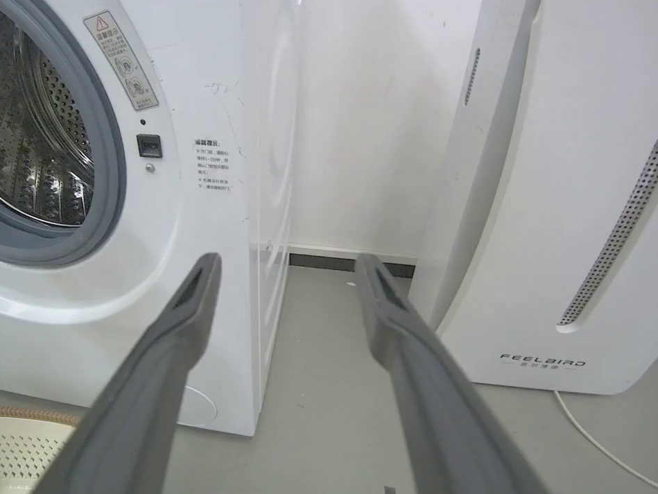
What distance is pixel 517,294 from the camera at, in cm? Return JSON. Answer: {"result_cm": 55}
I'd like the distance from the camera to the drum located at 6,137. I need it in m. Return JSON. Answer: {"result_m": 0.48}
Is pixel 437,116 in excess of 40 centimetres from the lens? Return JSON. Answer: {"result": true}
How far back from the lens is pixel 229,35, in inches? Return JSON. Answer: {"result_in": 10}
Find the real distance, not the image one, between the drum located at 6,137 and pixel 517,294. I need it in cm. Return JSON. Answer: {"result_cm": 85}
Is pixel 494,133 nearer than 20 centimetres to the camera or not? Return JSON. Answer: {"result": false}
